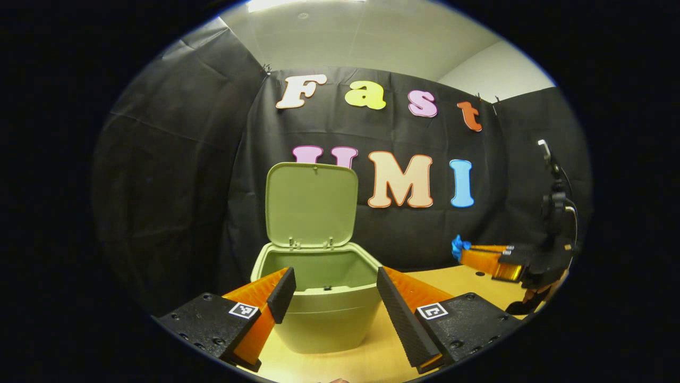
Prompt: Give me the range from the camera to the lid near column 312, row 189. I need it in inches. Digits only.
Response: 12.3

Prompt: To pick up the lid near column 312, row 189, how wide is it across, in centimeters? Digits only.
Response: 17.8

